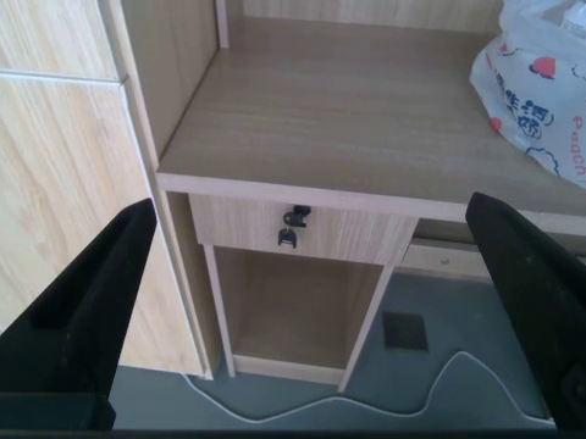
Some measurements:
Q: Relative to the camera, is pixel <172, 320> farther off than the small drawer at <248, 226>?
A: yes
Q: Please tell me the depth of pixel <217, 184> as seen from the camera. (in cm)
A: 43.7
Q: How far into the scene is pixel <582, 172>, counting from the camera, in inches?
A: 16.9
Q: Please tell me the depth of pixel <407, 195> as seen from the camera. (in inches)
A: 17.1
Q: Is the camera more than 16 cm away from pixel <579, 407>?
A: no
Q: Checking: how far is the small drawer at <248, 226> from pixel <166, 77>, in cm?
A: 19.5
